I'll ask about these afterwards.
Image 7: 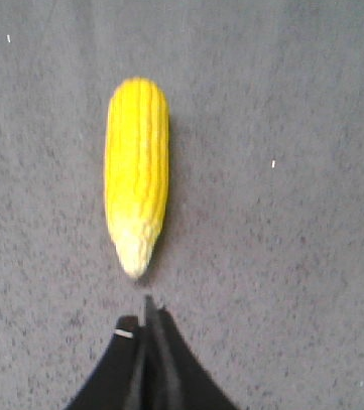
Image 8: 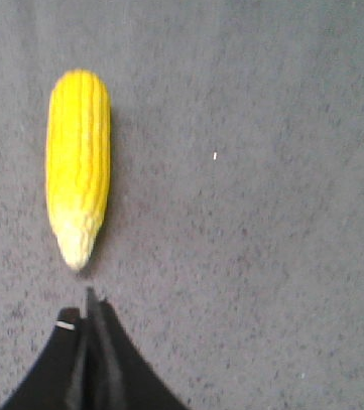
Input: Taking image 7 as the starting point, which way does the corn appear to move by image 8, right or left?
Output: left
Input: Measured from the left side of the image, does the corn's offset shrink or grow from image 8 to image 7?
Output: grow
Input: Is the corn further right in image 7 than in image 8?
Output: yes
